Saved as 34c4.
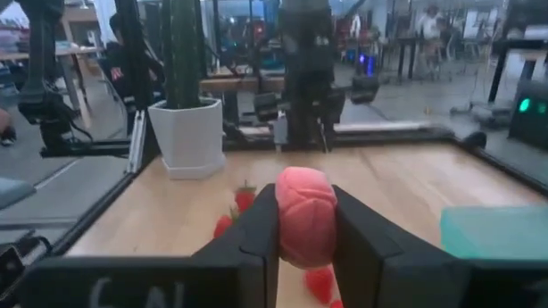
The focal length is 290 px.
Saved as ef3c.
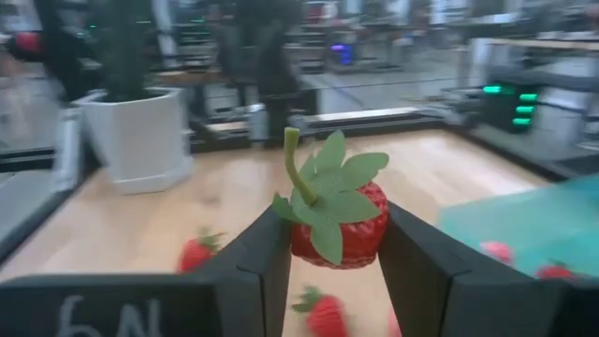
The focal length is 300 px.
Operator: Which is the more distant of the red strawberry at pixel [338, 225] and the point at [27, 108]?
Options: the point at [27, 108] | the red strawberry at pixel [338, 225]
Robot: the point at [27, 108]
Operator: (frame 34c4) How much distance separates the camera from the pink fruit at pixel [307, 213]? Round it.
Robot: 3 inches
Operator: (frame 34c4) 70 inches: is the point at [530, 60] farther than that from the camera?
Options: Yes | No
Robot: Yes
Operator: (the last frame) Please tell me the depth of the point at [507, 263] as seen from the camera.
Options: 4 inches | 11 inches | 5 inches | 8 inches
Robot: 11 inches
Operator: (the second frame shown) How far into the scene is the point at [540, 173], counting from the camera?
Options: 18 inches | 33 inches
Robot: 18 inches
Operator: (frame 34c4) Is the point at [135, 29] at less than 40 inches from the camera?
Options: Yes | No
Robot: Yes
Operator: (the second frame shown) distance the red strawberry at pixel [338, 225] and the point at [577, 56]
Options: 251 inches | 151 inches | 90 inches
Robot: 151 inches
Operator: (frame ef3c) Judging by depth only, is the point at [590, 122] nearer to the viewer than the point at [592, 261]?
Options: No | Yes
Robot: No
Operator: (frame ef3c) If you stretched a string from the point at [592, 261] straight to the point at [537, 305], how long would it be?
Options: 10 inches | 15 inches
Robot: 15 inches
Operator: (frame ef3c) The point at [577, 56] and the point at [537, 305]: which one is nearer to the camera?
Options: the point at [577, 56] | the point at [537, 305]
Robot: the point at [537, 305]
